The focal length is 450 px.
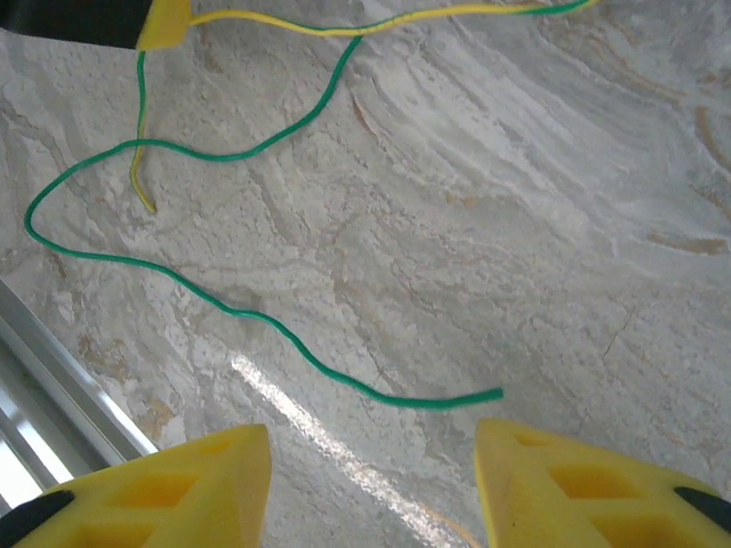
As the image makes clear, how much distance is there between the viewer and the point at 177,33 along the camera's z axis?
0.18m

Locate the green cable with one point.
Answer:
(237, 311)

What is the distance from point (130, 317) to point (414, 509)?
6.31 inches

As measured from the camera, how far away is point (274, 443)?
0.19m

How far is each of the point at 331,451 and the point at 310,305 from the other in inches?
2.38

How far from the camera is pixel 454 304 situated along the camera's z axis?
0.17 m

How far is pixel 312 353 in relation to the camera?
18.9cm

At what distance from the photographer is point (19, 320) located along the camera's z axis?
24.4 cm

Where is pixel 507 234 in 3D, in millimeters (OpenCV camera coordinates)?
(54, -15, 172)

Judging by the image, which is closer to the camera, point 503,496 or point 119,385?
point 503,496

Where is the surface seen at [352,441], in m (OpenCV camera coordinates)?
(-0.006, 0.067, 0.178)

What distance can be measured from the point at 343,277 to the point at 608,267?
10.1cm

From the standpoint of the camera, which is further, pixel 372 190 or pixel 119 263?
pixel 119 263

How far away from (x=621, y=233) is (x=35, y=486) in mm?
291

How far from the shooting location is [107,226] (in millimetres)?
235

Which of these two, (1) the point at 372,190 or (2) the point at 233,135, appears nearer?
(1) the point at 372,190

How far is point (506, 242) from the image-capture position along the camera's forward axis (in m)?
0.17

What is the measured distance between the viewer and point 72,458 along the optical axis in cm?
21.8
